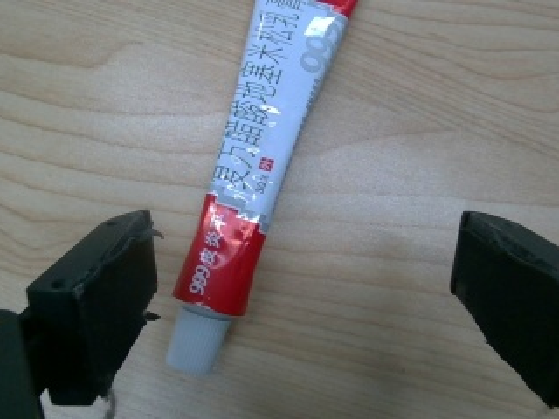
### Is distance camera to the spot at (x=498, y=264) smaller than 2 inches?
no

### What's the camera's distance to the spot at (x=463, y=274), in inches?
3.5 inches, roughly.

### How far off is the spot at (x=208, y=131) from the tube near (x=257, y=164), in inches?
approx 1.1 inches

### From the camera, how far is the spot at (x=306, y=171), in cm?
I'd estimate 12.3 centimeters.

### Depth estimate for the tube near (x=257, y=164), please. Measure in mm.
107 millimeters or so.

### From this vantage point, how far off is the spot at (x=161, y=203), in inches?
The spot at (x=161, y=203) sits about 4.8 inches away.

